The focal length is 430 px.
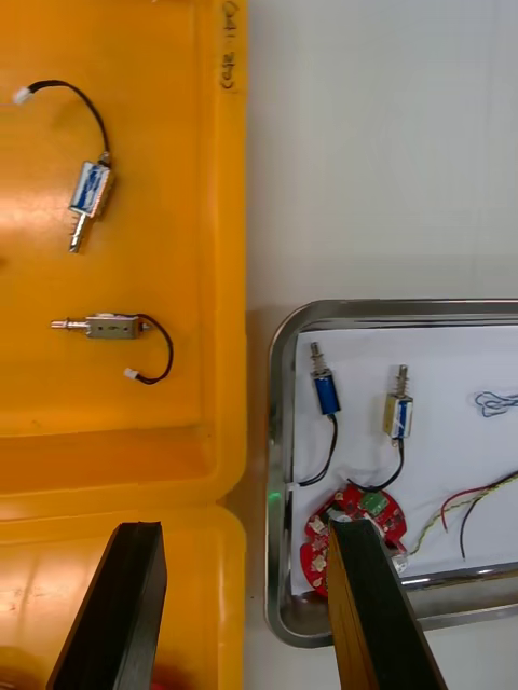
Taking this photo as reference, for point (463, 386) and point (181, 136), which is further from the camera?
point (463, 386)

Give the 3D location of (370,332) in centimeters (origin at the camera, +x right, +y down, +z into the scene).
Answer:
(8.8, -0.1, 30.6)

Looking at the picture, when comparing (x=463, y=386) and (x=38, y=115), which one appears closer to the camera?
(x=38, y=115)

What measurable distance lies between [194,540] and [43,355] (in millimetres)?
171

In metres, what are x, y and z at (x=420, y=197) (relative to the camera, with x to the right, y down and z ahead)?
(0.122, -0.097, 0.299)

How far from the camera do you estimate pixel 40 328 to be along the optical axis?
0.874 ft

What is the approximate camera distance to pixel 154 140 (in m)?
0.259

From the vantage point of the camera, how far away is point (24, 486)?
0.729 ft

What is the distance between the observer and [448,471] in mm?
339

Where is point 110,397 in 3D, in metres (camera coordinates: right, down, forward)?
(-0.092, 0.042, 0.281)

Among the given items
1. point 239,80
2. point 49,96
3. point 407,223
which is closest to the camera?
point 239,80

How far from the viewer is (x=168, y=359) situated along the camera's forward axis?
11.17 inches

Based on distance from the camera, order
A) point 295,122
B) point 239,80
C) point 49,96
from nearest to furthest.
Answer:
1. point 239,80
2. point 49,96
3. point 295,122

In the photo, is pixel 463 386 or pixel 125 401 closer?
pixel 125 401

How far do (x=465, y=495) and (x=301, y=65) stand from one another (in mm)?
347

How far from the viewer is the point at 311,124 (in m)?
0.277

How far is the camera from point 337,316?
0.267 meters

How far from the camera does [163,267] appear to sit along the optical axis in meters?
0.273

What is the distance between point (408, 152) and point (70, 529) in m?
0.317

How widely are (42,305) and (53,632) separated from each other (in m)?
0.236

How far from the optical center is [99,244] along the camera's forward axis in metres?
0.264

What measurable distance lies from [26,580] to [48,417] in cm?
12.0
